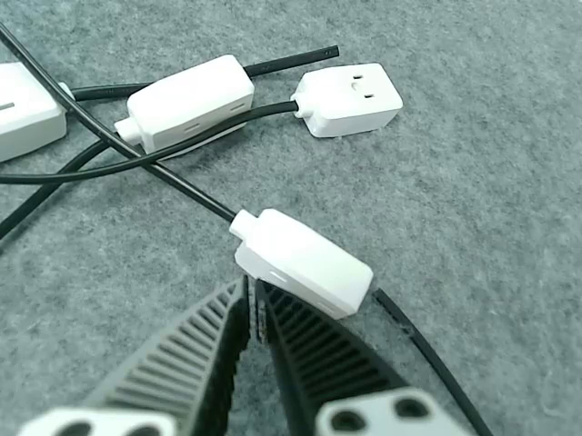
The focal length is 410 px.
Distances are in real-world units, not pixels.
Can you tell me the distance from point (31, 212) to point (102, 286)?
0.04 metres

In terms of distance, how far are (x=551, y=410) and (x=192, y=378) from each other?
0.633ft

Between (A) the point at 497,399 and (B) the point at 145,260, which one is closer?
(B) the point at 145,260

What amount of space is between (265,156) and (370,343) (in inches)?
3.90

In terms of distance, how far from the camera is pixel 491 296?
0.689 ft

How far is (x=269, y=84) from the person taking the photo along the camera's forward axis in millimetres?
214

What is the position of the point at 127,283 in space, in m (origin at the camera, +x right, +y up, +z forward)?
(-0.062, -0.024, 0.158)

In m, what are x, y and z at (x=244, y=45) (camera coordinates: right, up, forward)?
(-0.024, 0.093, 0.218)

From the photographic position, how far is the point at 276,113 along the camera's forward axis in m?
0.19

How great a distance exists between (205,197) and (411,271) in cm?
10.5

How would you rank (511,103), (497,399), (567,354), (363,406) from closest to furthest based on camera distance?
(363,406), (497,399), (567,354), (511,103)

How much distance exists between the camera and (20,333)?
0.467ft

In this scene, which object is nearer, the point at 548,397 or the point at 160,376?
the point at 160,376

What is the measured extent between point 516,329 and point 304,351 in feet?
0.52

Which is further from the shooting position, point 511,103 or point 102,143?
point 511,103

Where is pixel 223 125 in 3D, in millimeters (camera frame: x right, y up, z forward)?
(-28, 41, 176)

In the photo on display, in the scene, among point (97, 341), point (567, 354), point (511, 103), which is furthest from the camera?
point (511, 103)

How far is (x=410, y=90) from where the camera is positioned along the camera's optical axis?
0.802 feet

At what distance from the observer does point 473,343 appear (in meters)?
0.20

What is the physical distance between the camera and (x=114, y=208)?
0.17 m

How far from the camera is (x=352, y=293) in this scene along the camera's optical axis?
0.503 feet

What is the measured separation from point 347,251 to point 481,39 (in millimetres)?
195

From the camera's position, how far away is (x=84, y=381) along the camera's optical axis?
0.14 metres
